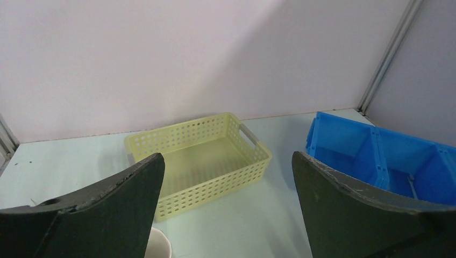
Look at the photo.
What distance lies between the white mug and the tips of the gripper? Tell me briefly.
My estimate: 0.242 m.

